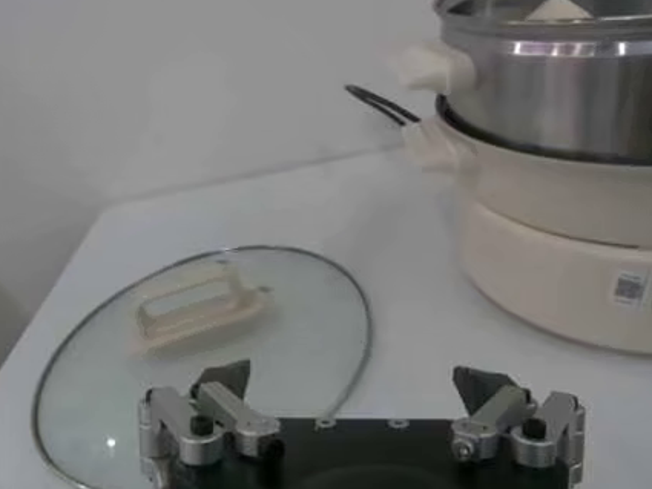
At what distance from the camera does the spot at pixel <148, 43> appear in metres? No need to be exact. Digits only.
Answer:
0.61
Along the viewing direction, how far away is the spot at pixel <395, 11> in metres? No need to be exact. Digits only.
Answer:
0.61
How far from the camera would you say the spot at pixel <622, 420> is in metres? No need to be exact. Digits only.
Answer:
0.30
